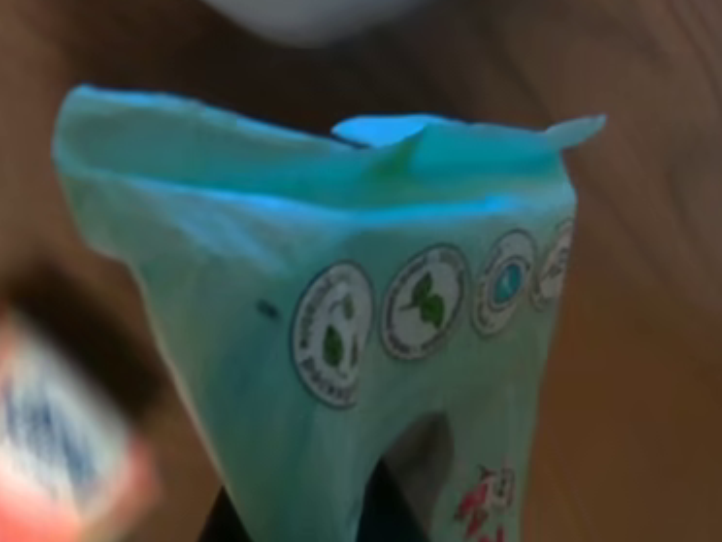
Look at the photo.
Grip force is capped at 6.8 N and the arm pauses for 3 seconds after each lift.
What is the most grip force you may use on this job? The grip force may go up to 6.8 N.
At what distance from the camera does the teal packet @ x=338, y=331 appear? No need to be exact. 67 millimeters
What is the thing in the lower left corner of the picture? It is a blurry red and white object with dark blue markings, too out of focus to name for certain.
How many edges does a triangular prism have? A triangular prism has nine edges.
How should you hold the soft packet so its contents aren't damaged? Gently, without squeezing hard.
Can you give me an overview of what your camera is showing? A pale teal packet with a row of round printed badges fills the middle of the view, with dark gripper tips at the bottom edge. Behind it is a brown wood-grain surface. A blurry red and white object sits at the lower left, and part of a pale, rounded object shows at the top.
